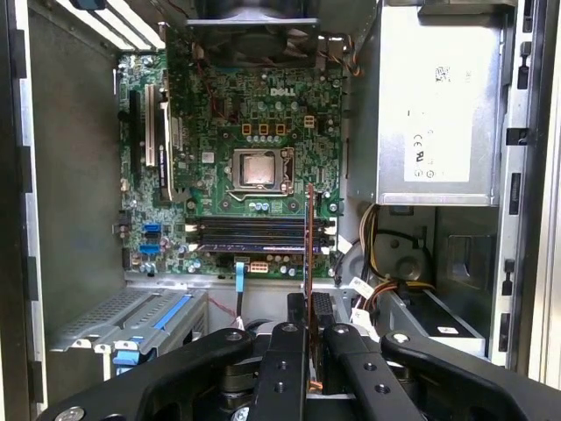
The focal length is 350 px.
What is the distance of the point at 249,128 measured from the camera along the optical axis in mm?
372

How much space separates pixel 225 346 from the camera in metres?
0.106

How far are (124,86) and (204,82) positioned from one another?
0.089 metres

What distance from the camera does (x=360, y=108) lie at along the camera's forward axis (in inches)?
12.03

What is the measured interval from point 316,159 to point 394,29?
16.7 cm

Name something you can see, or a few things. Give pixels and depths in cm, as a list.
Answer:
- green board (264, 115): 37.4 cm

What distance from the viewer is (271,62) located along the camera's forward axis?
0.313 metres

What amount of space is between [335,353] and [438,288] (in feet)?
0.982

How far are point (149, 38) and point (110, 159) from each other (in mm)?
130

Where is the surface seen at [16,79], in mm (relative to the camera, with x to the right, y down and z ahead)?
(-177, -90, 230)

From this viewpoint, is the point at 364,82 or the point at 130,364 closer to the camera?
the point at 130,364

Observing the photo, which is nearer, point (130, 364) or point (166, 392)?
point (166, 392)

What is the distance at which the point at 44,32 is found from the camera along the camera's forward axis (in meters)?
0.276

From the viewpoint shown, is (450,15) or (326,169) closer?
(450,15)

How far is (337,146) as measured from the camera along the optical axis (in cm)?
37.3

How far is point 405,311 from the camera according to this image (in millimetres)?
293

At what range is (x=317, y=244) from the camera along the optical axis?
0.368 m

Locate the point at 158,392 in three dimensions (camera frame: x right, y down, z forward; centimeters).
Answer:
(-3.1, 4.5, 8.6)
